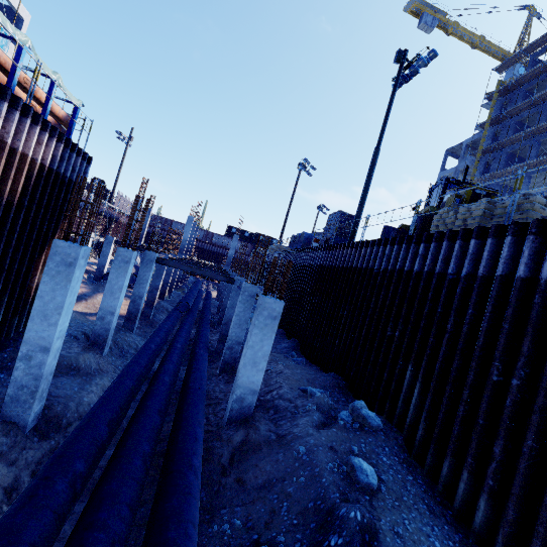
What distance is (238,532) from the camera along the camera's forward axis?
5.83 meters

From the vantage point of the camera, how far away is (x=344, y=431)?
8008mm

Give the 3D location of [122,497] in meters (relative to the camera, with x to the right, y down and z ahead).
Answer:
(-2.02, 3.00, 4.43)

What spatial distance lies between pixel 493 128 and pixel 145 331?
159ft

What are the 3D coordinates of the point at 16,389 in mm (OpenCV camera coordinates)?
(-5795, 2619, 7549)

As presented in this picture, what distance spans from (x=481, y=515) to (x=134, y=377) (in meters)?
7.93

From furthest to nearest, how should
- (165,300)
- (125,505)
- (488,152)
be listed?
(488,152), (165,300), (125,505)

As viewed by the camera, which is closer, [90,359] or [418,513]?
[418,513]

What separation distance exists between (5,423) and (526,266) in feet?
38.2

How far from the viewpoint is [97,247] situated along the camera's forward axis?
40.9m

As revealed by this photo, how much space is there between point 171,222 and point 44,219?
53.0 meters

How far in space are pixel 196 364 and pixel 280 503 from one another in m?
5.16

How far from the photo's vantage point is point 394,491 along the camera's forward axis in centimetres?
642

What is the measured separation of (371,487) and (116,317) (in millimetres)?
10706

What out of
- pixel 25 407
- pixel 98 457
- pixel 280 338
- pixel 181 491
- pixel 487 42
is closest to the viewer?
pixel 181 491

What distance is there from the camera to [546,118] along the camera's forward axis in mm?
34243

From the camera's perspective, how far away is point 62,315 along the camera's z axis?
7.68 metres

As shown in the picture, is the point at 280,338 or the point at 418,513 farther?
the point at 280,338

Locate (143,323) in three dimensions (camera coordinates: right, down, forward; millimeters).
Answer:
(-8506, 3308, 21656)

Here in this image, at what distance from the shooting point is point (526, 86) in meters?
38.1

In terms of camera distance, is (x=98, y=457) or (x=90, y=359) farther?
(x=90, y=359)

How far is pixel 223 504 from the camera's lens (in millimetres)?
6481

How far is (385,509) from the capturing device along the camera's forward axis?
19.3 ft
